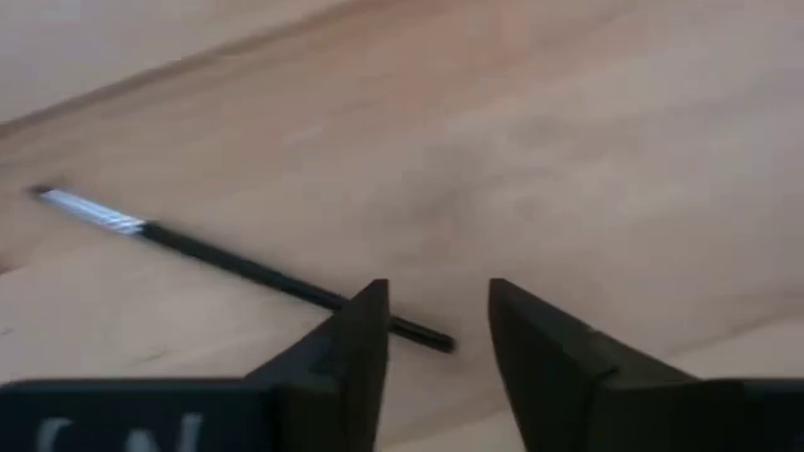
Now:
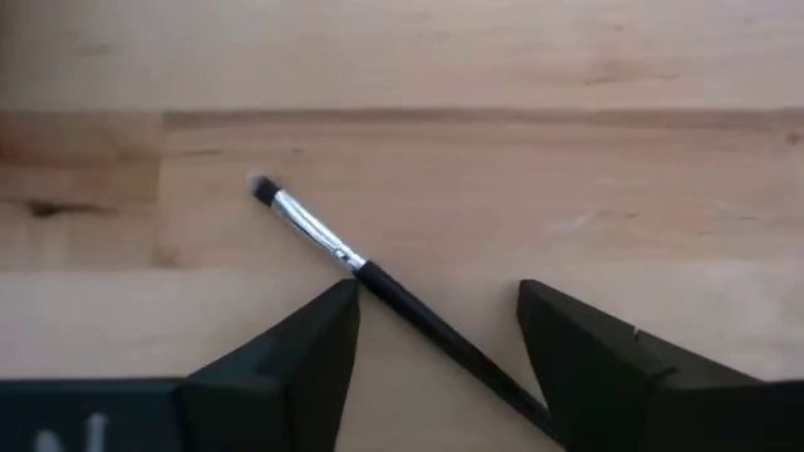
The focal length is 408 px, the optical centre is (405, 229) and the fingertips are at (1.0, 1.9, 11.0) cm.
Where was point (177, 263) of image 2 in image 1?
[10, 264]
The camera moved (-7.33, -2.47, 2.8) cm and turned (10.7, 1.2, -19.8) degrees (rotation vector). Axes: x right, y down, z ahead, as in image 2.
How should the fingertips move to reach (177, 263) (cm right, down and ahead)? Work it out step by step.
Same point in image 1: (10, 264)
Lens distortion: small
Corrected for the turn = (10, 264) rotated by (-10.7, -1.2, 19.8) degrees = (-9, 200)
Disparity in x = -9 − 177 = -186 px
Pixels from centre = -9 − 405 = -414 px
Depth = (focal length × move right − pixels from centre × move ahead) ÷ disparity = (408 × (-7.33) − (-414) × 2.8) ÷ (-186) = (-2990.64 − (-1159.2)) ÷ (-186) = -1831.44 ÷ (-186) = 9.8 cm
Right of the camera = (x − centre x) × depth ÷ focal length = (177 − 405) × 9.8 ÷ 408 = -5.5 cm
Down from the camera = (y − centre y) × depth ÷ focal length = (263 − 229) × 9.8 ÷ 408 = 0.8 cm
Offset = (right, down, depth) − fingertips = (-5.5, 0.8, 9.8) − (1.0, 1.9, 11.0) = (-6.5, -1.1, -1.2) cm
Is that point where the fingertips would close? no
